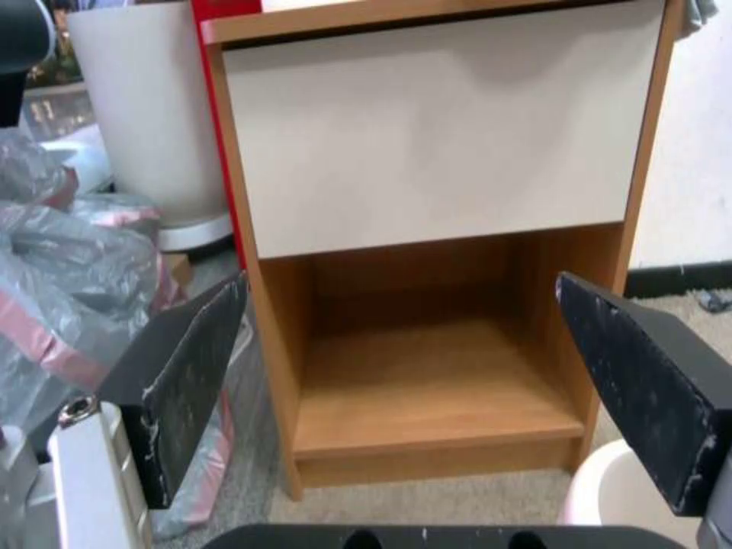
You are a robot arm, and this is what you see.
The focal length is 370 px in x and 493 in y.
**Question:** which of point (x=373, y=217) and point (x=380, y=71) does the camera see from farther away
**Answer:** Point (x=373, y=217).

**Question:** Which of point (x=210, y=504) and point (x=499, y=220) is at the front, depth-wise?
**Answer:** Point (x=499, y=220).

**Question:** Can you tell how far point (x=207, y=357) is from the camera (m)?
**Answer:** 0.099 metres.

**Question:** Check: point (x=381, y=66) nearer than 0.7 metres to camera?
**Answer:** Yes.

**Question:** Where along the depth axis is point (x=556, y=505), counting from the camera (m)?
**Answer:** 0.472 metres.

